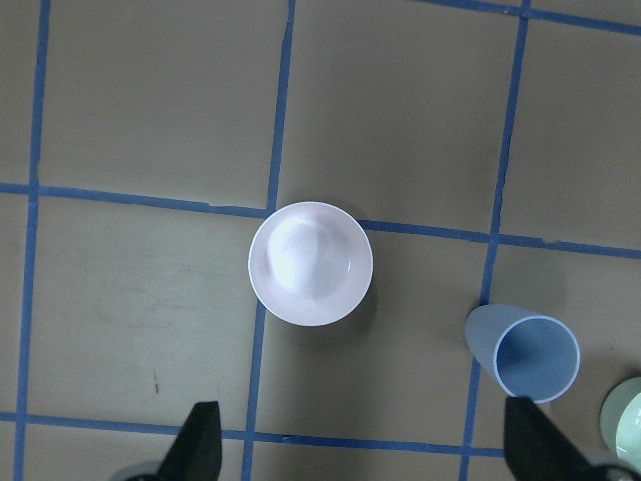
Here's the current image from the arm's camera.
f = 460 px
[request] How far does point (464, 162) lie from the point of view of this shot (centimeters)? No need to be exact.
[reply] The camera is 49 centimeters from point (464, 162).
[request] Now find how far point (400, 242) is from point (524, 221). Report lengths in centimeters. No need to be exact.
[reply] ~14 centimeters
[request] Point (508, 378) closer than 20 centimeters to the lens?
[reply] No
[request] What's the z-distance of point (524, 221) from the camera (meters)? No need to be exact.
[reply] 0.50 meters.
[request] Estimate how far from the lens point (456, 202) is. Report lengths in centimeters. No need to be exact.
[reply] It's 49 centimeters away.
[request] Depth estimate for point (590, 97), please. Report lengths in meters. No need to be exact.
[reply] The camera is 0.49 meters from point (590, 97).
